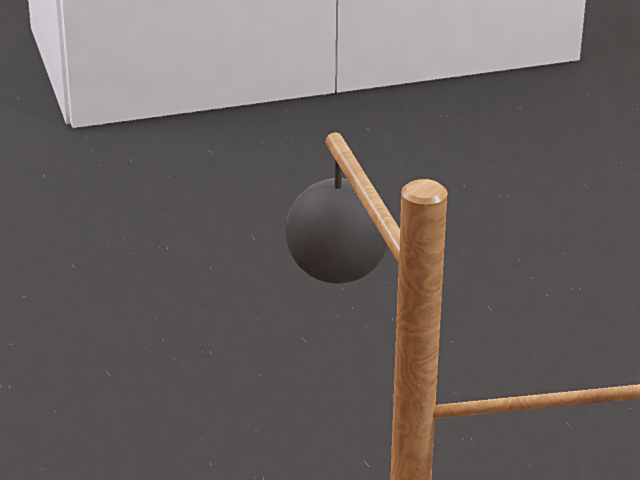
[INFO] farther from camera (the ball near x=333, y=234 vs the point at x=357, y=316): the point at x=357, y=316
[INFO] the point at x=417, y=170 or the point at x=615, y=360 farther away: the point at x=417, y=170
[INFO] the point at x=29, y=150 or the point at x=334, y=190 farther away: the point at x=29, y=150
[INFO] 3D dist the point at x=615, y=360 to the ball near x=333, y=234: 0.5 m
[INFO] the point at x=614, y=447 depth from viewpoint: 1.2 m
[INFO] the point at x=445, y=289 distance from viewpoint: 1.3 m
